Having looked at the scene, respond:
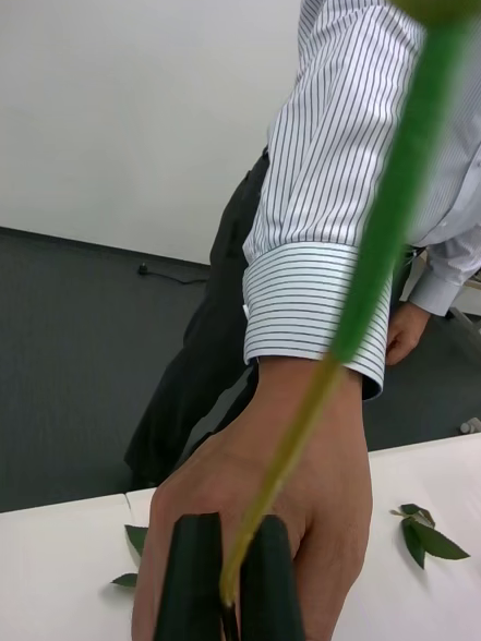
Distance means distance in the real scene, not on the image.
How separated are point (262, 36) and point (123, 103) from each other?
574 mm

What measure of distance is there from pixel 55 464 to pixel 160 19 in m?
1.470

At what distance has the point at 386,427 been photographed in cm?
197.4

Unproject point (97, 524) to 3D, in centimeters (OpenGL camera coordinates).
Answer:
(-12.8, -18.4, -38.3)

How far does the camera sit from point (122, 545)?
1.245 feet

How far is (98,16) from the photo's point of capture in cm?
136.8

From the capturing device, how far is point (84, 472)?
3.839 ft

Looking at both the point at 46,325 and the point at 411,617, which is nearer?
the point at 411,617

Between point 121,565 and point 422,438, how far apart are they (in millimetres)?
1967

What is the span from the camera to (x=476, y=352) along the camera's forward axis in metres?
3.180

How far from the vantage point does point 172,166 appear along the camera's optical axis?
1.804 meters

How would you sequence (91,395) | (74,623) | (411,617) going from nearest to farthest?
(74,623) → (411,617) → (91,395)

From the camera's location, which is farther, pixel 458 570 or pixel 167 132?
pixel 167 132

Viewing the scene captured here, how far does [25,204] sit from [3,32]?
2.008 ft

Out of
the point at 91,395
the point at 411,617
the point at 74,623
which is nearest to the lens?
the point at 74,623

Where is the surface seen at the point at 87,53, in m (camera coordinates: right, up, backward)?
(-0.523, 0.916, -1.428)

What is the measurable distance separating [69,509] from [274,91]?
1.757 metres

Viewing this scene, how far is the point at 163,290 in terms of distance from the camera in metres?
1.955

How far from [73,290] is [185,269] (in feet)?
2.102

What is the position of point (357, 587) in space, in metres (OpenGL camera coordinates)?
(0.124, -0.285, -0.459)

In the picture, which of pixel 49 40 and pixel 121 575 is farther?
pixel 49 40

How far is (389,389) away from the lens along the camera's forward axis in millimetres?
2232

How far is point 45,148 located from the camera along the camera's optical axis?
5.226 ft
